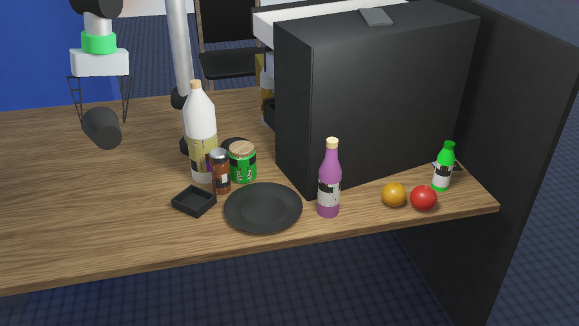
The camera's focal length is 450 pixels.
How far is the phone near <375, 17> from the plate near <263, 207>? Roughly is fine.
2 feet.

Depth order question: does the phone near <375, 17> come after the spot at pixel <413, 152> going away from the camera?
No.

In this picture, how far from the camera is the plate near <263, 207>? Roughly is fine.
4 feet.

